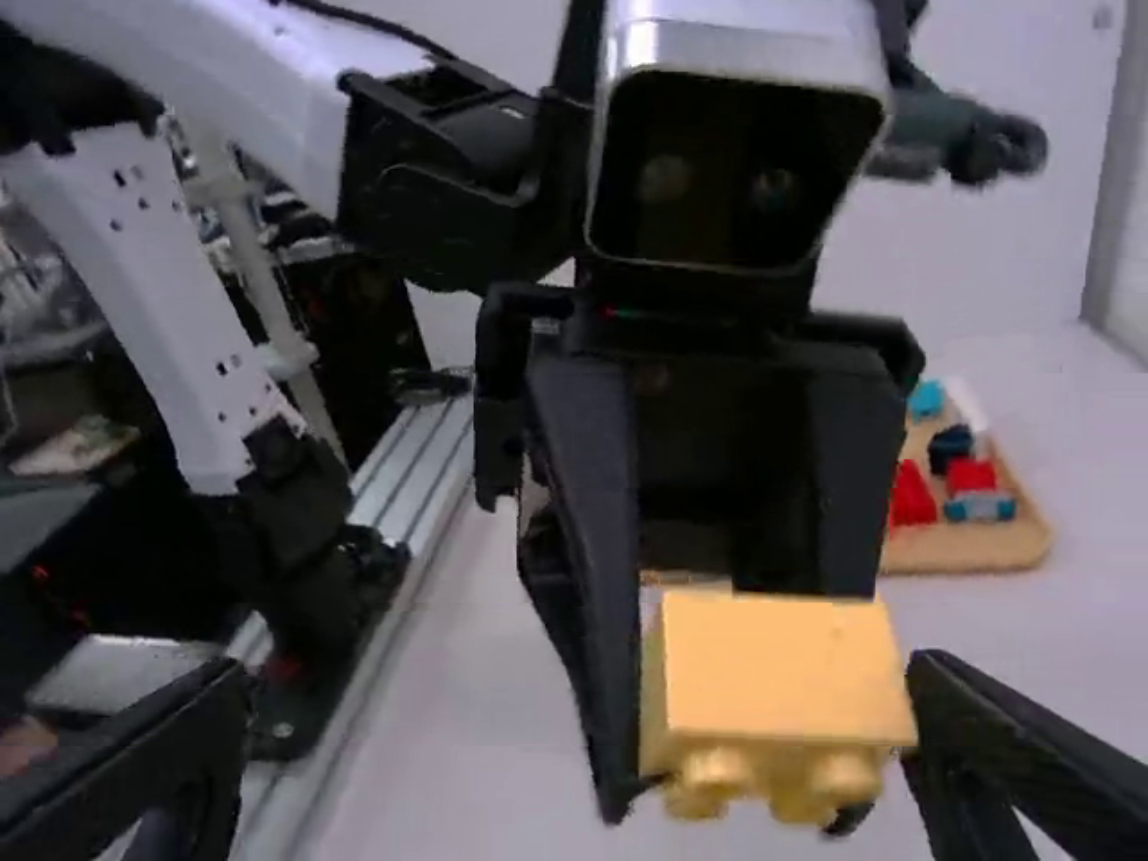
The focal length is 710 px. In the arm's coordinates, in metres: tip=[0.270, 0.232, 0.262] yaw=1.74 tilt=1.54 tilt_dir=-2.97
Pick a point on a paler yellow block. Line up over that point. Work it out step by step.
Paler yellow block: at (775, 698)
Going straight down, the gripper lands at: (605, 766)
Offset right in the image ≈ 0.025 m
Offset up in the image ≈ -0.004 m
Image right, in the arm's axes = (cos(yaw), sin(yaw)) = (cos(1.74), sin(1.74)) = (-0.168, 0.986)
Image up, in the arm's axes = (-sin(yaw), cos(yaw)) = (-0.986, -0.168)
Move = offset right · image right + offset up · image up = 0.025 · (-0.168, 0.986) + (-0.004) · (-0.986, -0.168) = (0.000, 0.025) m
Target = tip + move = (0.270, 0.232) + (0.000, 0.025) = (0.270, 0.257) m
Length of the move = √(0.000² + 0.025²) = 0.025 m
Lined up already (within 0.02 m)? 0.025 ≥ 0.02, so no
